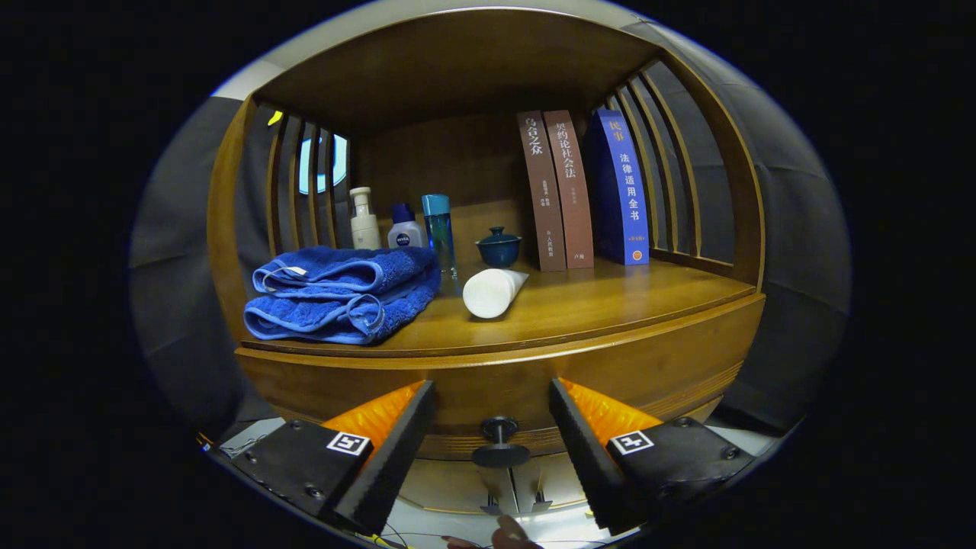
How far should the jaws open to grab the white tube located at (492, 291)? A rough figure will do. 4 centimeters
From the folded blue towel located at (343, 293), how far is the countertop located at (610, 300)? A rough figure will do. 22 centimeters
